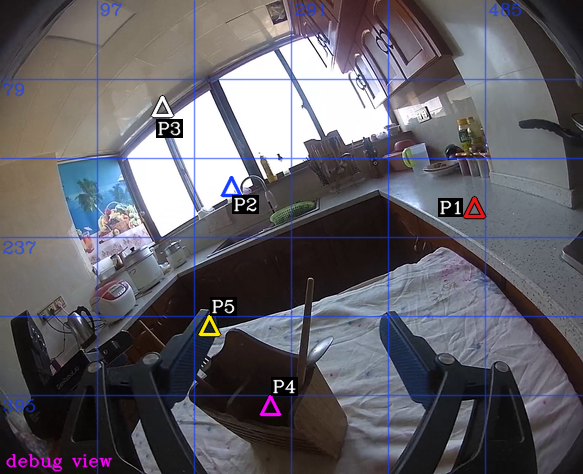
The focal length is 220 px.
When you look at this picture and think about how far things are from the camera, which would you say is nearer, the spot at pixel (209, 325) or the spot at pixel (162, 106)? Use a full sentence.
Of the spot at pixel (209, 325) and the spot at pixel (162, 106), the camera is closer to the spot at pixel (209, 325).
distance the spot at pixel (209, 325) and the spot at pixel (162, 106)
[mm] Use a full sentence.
In the real scene, the spot at pixel (209, 325) and the spot at pixel (162, 106) are separated by 2458 mm, point to point.
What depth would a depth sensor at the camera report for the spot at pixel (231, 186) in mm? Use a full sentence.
The camera sees the spot at pixel (231, 186) at a depth of 1918 mm.
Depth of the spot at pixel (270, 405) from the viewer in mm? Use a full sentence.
Along the camera's viewing axis, the spot at pixel (270, 405) is 186 mm out.
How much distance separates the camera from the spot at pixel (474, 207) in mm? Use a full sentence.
Relative to the camera, the spot at pixel (474, 207) sits at a depth of 448 mm.
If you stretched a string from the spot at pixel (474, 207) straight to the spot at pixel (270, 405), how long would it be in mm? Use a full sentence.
In the real scene, the spot at pixel (474, 207) and the spot at pixel (270, 405) are separated by 621 mm, point to point.
